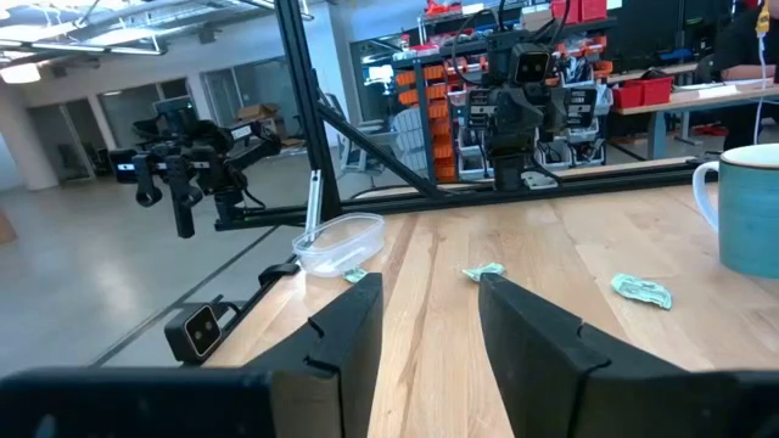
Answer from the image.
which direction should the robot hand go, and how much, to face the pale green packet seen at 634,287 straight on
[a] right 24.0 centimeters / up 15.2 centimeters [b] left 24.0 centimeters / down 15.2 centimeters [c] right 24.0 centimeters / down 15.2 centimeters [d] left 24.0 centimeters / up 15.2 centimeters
[c] right 24.0 centimeters / down 15.2 centimeters

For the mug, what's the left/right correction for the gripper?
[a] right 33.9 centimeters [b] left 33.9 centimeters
[a] right 33.9 centimeters

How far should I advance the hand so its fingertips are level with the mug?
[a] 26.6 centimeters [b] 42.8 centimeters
[a] 26.6 centimeters

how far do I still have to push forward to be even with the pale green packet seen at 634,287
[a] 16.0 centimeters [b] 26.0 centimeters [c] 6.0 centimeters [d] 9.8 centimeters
[b] 26.0 centimeters

